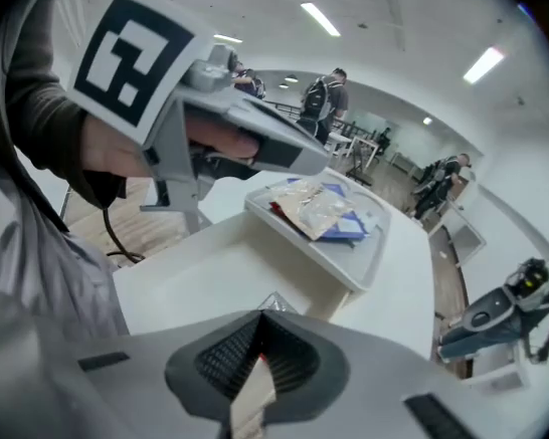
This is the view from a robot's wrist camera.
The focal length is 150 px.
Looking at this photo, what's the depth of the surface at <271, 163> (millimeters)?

About 111 millimeters.

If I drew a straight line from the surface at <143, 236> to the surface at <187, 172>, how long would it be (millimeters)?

Approximately 1445 millimeters.

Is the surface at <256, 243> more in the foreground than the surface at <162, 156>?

no

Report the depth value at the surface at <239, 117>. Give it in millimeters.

Depth: 77 millimeters.

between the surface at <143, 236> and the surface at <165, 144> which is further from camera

The surface at <143, 236> is the farther one.

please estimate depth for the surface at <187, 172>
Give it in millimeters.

It's about 87 millimeters away.

